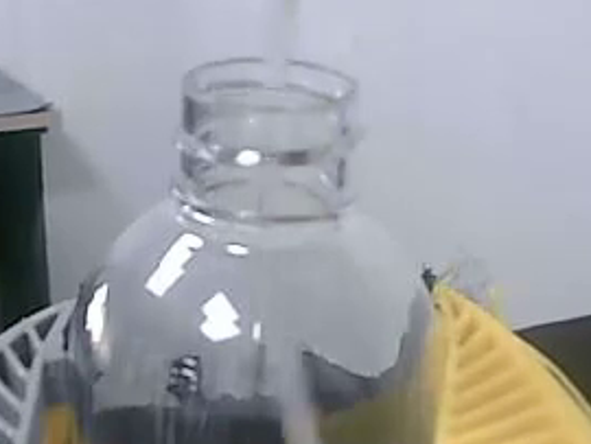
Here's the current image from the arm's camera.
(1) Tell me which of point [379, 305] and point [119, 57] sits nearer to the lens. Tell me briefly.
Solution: Point [379, 305], I think.
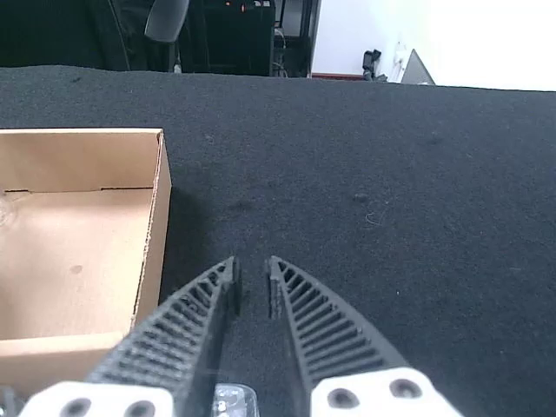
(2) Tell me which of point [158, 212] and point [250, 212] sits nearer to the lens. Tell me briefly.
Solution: Point [158, 212], I think.
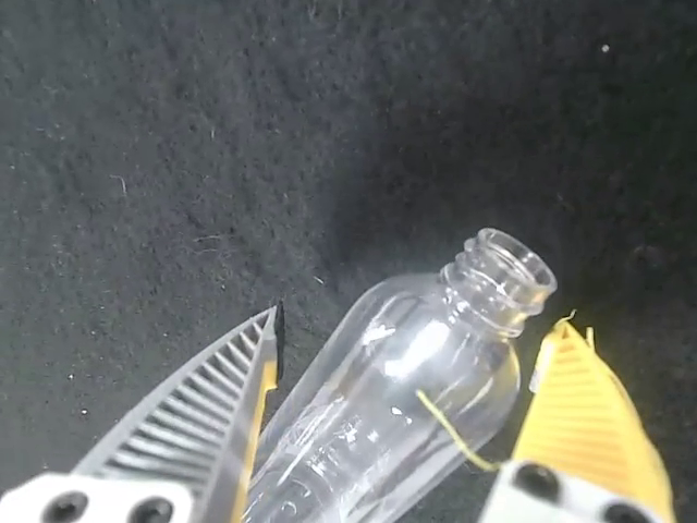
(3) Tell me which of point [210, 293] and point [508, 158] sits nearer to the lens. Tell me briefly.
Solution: Point [508, 158], I think.
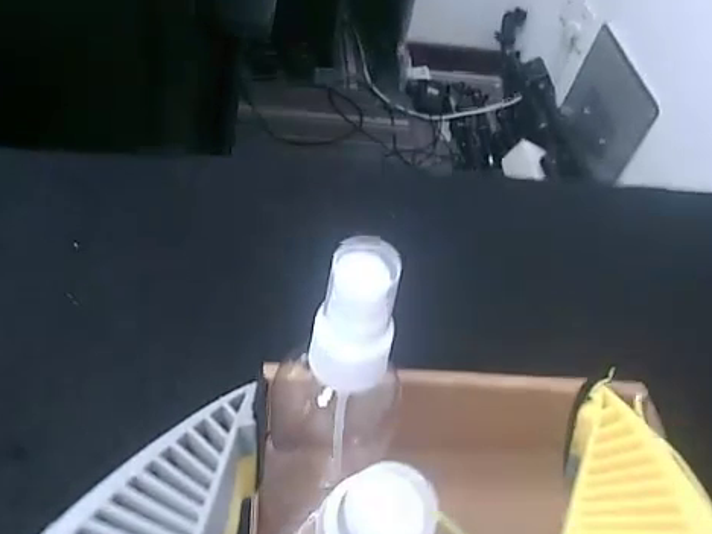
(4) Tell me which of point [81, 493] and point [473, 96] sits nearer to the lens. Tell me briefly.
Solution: Point [81, 493], I think.
